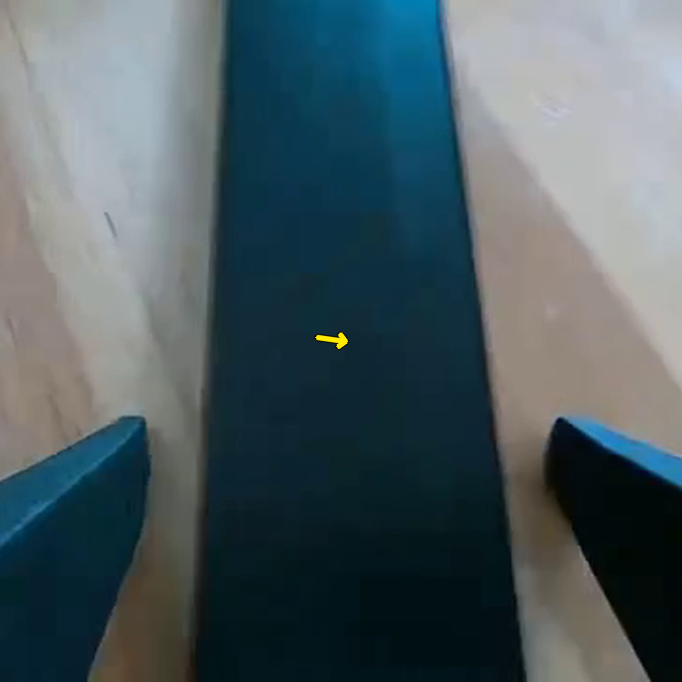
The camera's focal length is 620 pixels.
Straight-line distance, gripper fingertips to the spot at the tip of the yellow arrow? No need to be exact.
It measures 0.02m.
